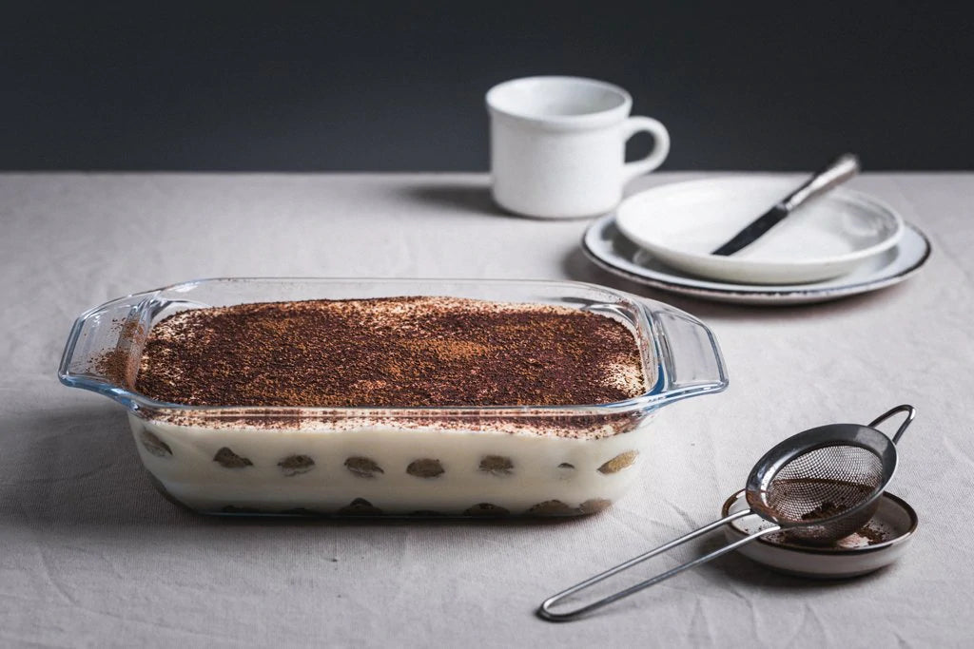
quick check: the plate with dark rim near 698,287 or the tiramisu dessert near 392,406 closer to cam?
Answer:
The tiramisu dessert
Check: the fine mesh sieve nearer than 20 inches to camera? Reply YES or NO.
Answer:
NO
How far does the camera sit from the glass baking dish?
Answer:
27.4 inches
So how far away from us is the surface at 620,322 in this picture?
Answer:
32.3 inches
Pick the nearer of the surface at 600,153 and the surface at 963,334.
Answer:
The surface at 963,334
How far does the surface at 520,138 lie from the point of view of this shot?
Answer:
42.7 inches
